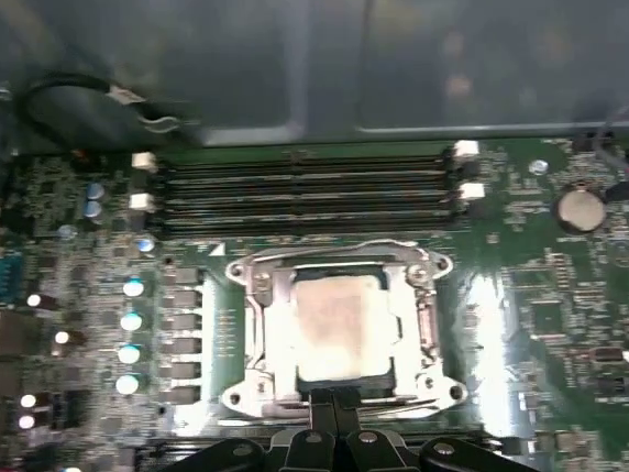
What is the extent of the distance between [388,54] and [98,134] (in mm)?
138

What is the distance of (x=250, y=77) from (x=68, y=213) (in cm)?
11.5

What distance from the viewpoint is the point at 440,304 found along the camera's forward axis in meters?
0.198

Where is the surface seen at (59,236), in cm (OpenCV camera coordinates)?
(-12.4, 0.0, 20.8)

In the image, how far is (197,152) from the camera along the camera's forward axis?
0.218m

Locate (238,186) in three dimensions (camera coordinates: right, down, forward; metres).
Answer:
(-0.037, -0.024, 0.211)

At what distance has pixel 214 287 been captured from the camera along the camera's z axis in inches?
7.90

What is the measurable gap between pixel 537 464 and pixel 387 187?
0.135 meters

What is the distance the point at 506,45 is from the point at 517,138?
0.246 feet

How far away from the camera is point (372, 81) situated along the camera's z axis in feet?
0.578

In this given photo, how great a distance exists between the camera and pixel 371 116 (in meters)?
0.200

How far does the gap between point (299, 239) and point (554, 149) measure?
0.134 meters

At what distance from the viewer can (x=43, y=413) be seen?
17.9cm

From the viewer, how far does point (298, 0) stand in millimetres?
135

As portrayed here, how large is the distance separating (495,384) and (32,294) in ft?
0.705

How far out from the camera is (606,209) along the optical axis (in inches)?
8.26

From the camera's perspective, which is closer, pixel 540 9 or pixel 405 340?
pixel 540 9

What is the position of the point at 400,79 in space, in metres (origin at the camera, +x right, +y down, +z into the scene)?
(0.034, -0.062, 0.175)

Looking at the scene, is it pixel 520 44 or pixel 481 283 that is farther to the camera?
pixel 481 283

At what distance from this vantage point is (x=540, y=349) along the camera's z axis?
19.3 centimetres
